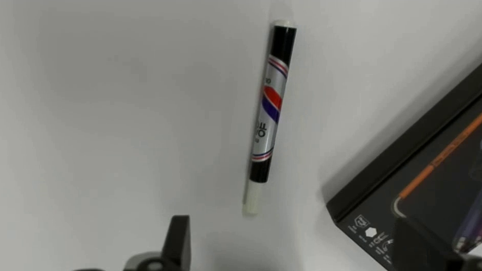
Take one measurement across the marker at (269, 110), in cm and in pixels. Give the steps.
True size: about 14.6 cm
Endpoints: (252, 214), (285, 21)
Size in pixels = sqrt((285 - 252)^2 + (214 - 21)^2) = 196 px
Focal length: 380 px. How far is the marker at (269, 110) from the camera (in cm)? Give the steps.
Depth = focal length * true size / size in pixels = 380 * 14.6 / 196 = 28.3 cm
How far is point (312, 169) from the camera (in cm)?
30.3
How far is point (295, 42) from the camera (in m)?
0.267
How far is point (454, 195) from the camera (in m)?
0.270
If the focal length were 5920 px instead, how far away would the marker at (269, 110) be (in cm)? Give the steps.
Depth = focal length * true size / size in pixels = 5920 * 14.6 / 196 = 441.0 cm
